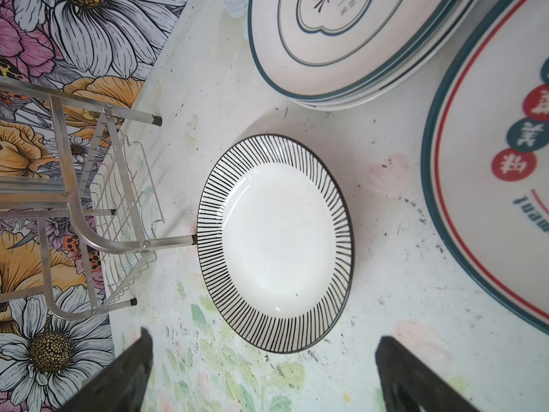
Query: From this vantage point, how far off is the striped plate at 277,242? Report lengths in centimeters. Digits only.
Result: 25.9
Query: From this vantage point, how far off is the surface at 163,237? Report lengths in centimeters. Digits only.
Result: 43.3
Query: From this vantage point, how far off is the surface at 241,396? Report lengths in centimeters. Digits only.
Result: 30.7
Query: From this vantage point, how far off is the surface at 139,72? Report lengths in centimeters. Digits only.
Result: 48.3
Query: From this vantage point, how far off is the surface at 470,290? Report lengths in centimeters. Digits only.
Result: 16.4
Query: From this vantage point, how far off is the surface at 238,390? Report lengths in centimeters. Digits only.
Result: 30.9
